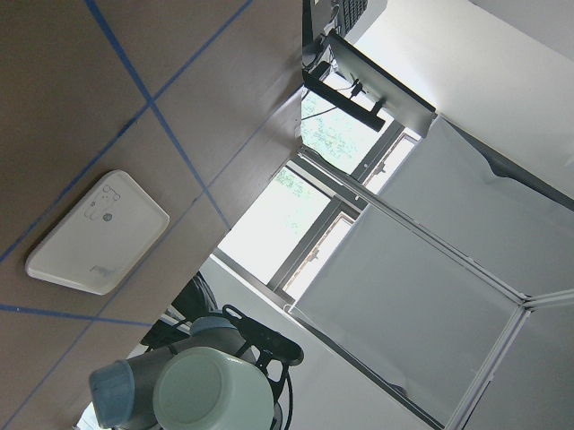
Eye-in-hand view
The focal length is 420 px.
- depth from camera for the point at (151, 15)
Answer in cm. No need to be exact. Tell me briefly.
- The estimated depth of the point at (151, 15) from the camera is 56 centimetres.
- Depth estimate for the point at (218, 185), please. Answer in cm. No need to be exact. Tell me briefly.
- In this image, the depth of the point at (218, 185) is roughly 110 centimetres.
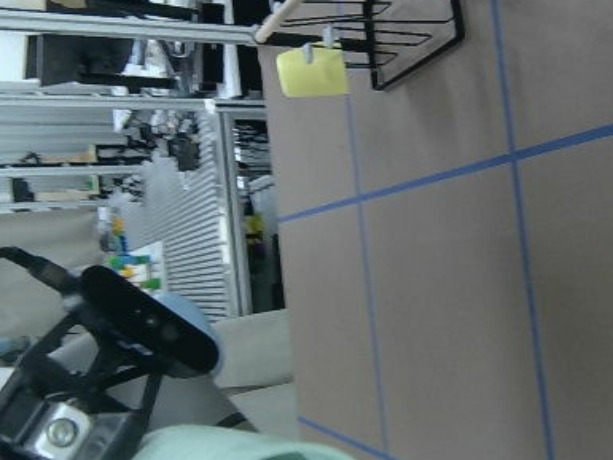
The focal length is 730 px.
- depth from camera for the point at (226, 164)
Answer in cm. No need to be exact. Tell me briefly.
- The estimated depth of the point at (226, 164) from the camera is 212 centimetres.
- Depth estimate for the point at (341, 223), please. Answer in cm. No need to be exact. Tell me briefly.
- In this image, the depth of the point at (341, 223) is roughly 122 centimetres.
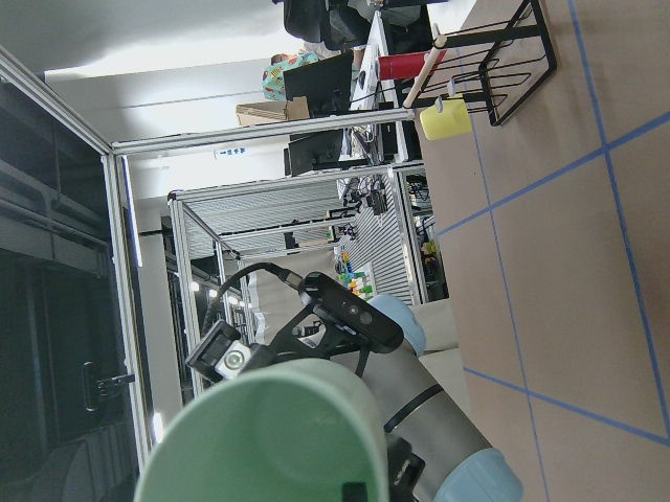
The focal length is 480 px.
- depth from camera for the point at (573, 89)
Answer in cm. No need to be exact. Tell me briefly.
- The estimated depth of the point at (573, 89) from the camera is 71 centimetres.
- Depth estimate for the point at (64, 114), please. Answer in cm. No need to be exact. Tell me briefly.
- In this image, the depth of the point at (64, 114) is roughly 116 centimetres.
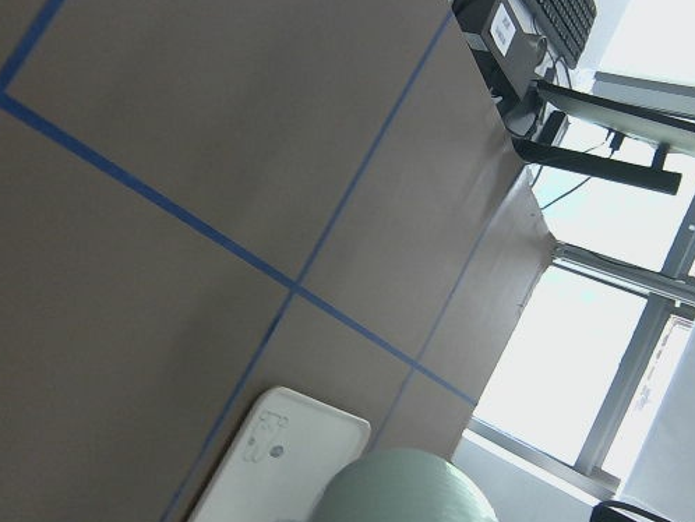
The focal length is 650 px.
- depth from camera for the point at (517, 309)
Answer in cm. No need to be exact. Tell me briefly.
- The estimated depth of the point at (517, 309) from the camera is 120 centimetres.
- Depth estimate for the point at (316, 127), please. Answer in cm. No need to be exact. Tell me briefly.
- In this image, the depth of the point at (316, 127) is roughly 65 centimetres.
